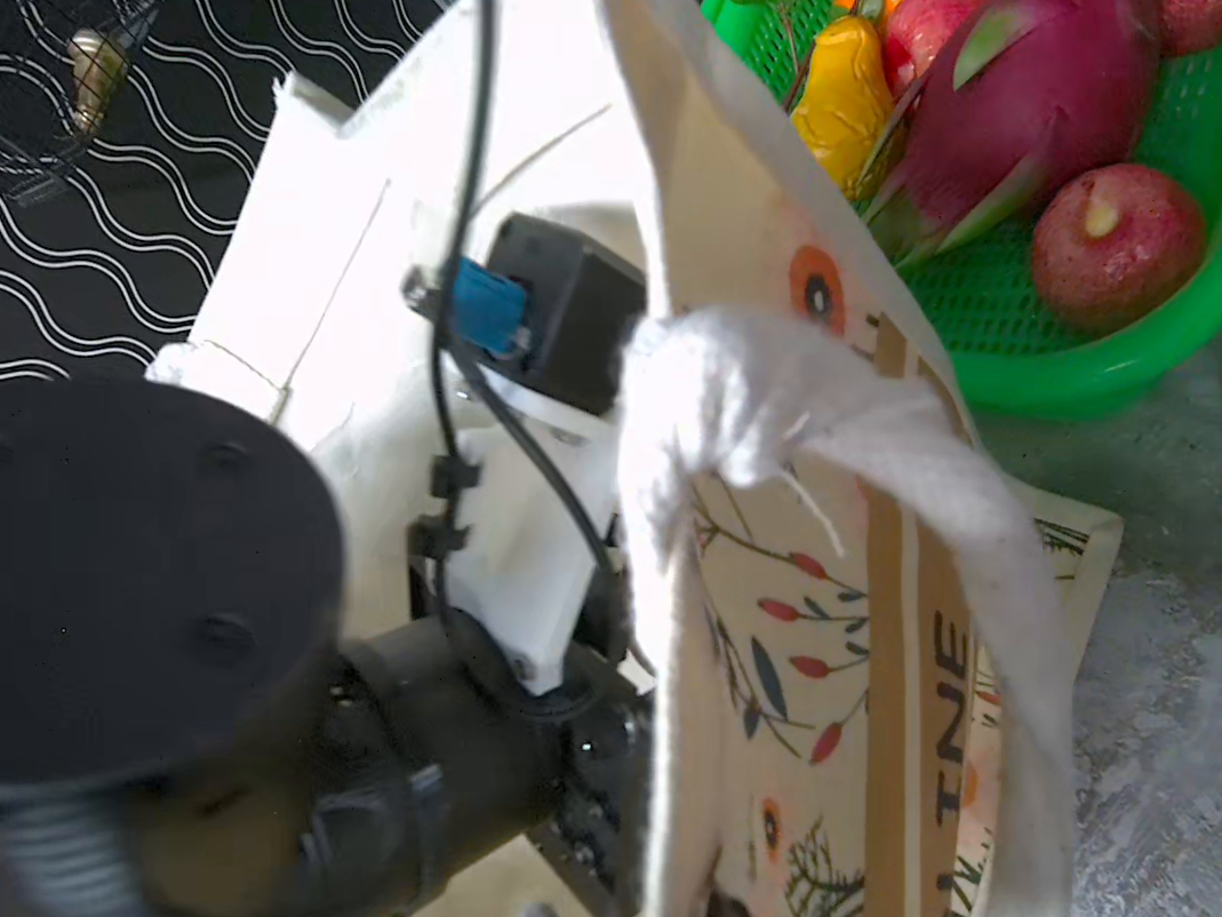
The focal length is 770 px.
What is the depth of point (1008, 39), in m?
0.306
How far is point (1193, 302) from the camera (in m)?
0.232
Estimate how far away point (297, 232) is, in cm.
21.7
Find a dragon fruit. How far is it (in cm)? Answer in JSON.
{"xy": [1027, 105], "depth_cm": 30.8}
